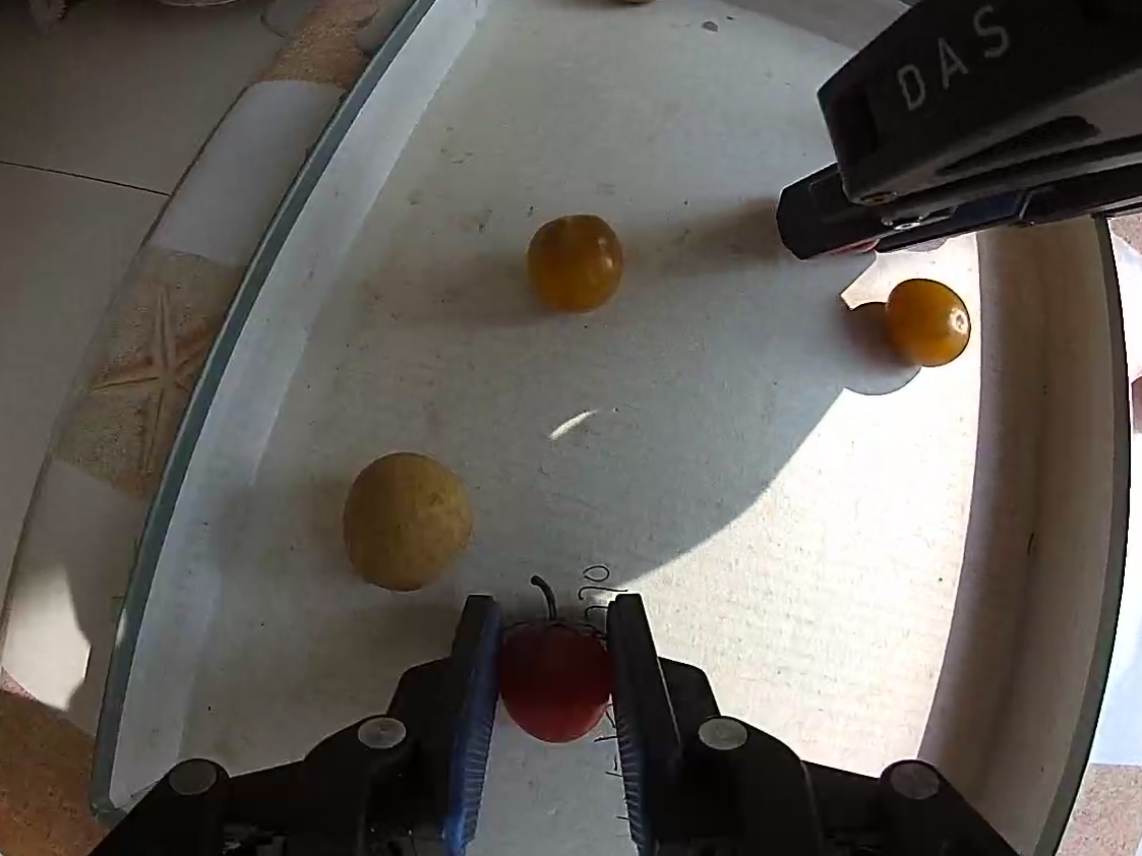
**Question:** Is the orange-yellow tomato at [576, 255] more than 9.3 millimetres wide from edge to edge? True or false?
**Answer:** True

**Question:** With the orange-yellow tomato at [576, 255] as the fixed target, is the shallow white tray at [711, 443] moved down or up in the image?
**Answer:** Up

